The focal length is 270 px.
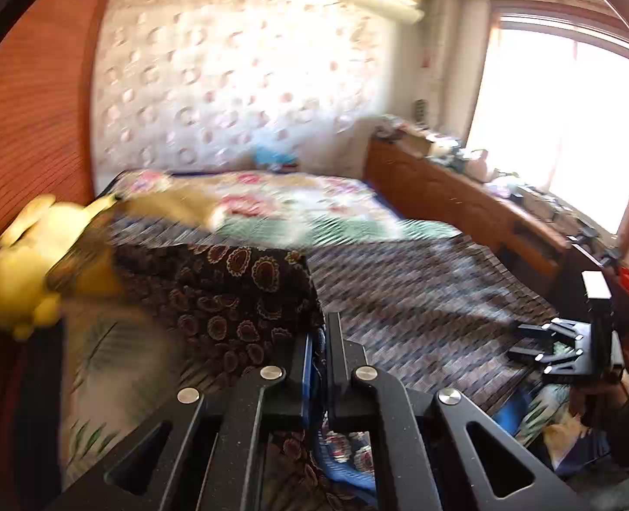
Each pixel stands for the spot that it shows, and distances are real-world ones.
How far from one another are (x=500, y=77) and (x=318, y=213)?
1770mm

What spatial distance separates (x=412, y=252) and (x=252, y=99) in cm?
179.5

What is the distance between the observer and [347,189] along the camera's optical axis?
146.5 centimetres

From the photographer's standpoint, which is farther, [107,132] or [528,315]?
[107,132]

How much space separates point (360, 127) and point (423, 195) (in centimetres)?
83.0

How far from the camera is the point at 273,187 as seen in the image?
127.4cm

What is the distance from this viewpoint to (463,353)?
244 millimetres

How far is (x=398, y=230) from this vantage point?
0.49m

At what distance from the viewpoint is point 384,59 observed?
172.7cm

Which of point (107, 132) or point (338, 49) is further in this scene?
point (338, 49)

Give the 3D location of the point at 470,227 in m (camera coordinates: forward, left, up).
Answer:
(1.355, -0.895, 0.162)

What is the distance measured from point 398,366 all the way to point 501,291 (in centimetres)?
23.7

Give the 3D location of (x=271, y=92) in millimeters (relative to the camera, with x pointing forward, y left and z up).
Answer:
(1683, 320, 1185)

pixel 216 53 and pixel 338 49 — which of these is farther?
pixel 338 49

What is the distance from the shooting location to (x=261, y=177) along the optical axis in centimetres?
135.7

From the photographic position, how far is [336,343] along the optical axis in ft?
0.30

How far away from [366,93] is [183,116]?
142.3cm

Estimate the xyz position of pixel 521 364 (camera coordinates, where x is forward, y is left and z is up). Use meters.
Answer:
(0.224, -0.241, -0.127)

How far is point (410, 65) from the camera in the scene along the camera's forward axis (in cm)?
180.8

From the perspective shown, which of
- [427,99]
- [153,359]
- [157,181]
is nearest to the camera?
[153,359]

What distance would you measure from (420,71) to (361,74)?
58.3cm

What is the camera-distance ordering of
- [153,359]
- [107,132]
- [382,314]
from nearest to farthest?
1. [153,359]
2. [382,314]
3. [107,132]

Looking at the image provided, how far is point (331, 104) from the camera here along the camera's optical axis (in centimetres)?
184.9
